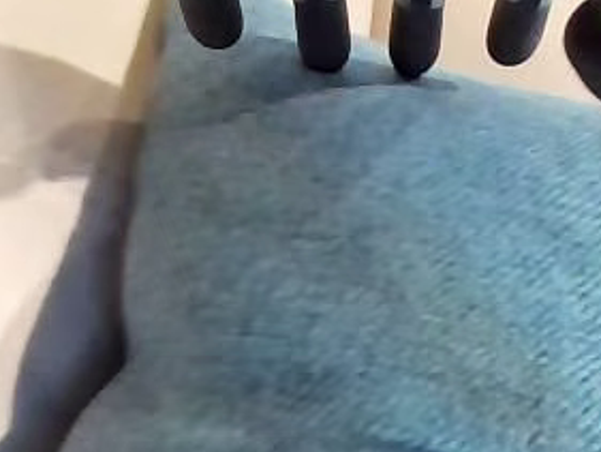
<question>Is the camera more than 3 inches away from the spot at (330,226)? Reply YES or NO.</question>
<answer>YES</answer>
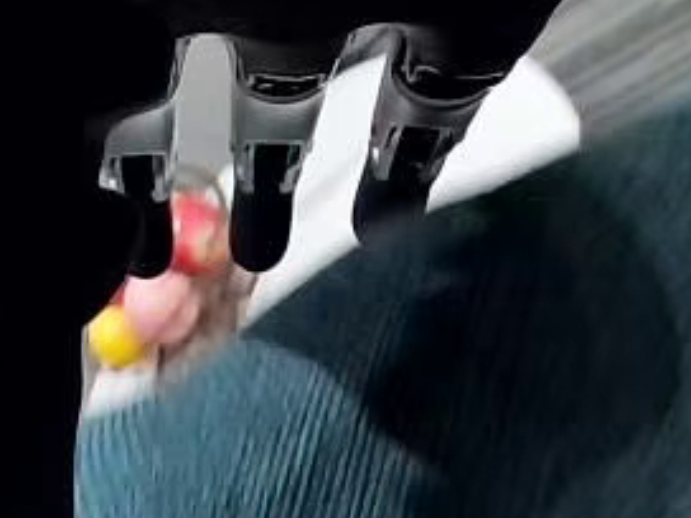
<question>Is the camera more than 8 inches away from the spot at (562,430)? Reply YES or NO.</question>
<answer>NO</answer>
